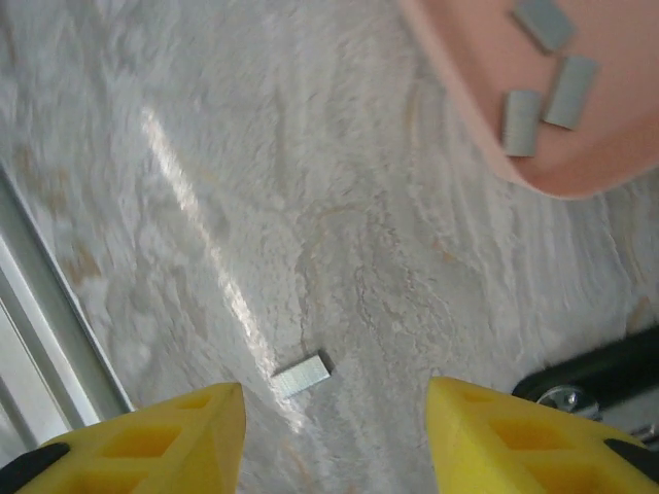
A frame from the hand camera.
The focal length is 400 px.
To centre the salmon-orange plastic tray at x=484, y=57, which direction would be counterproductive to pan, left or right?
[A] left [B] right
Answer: A
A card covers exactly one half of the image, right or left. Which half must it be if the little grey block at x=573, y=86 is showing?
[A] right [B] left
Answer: B
